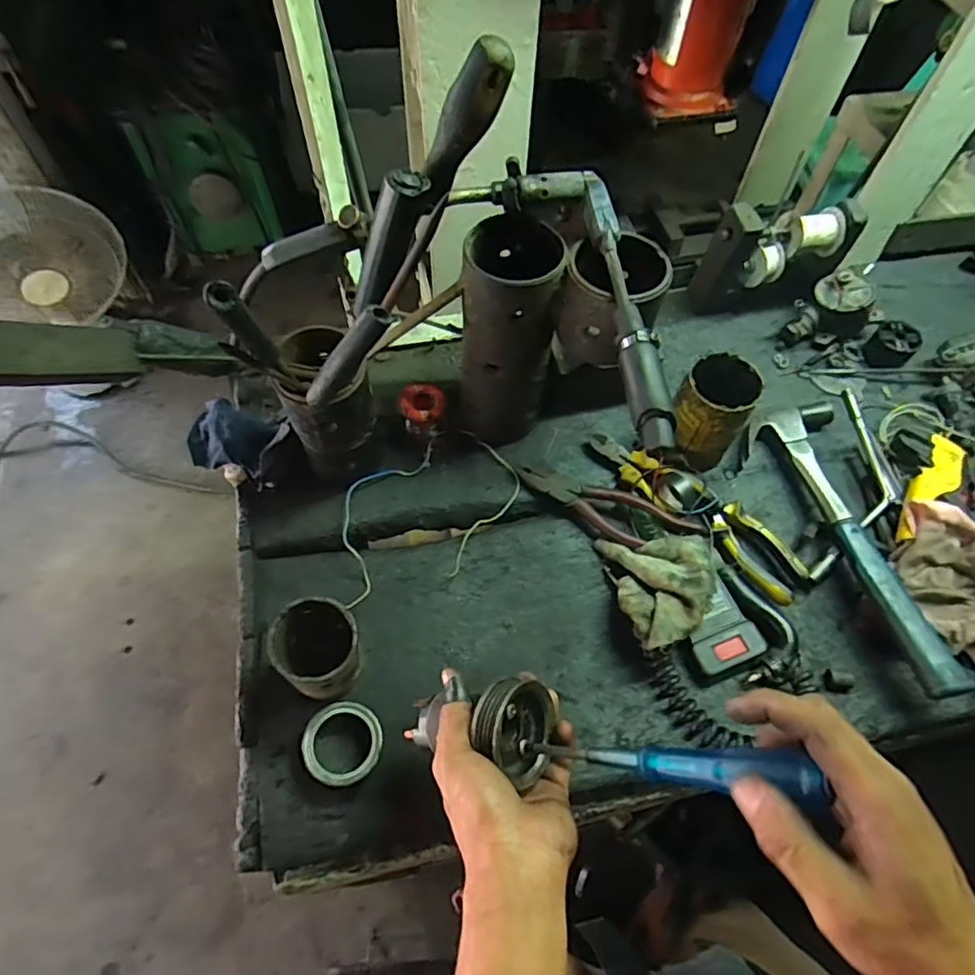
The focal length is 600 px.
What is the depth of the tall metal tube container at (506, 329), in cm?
60.9
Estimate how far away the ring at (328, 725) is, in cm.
50.9
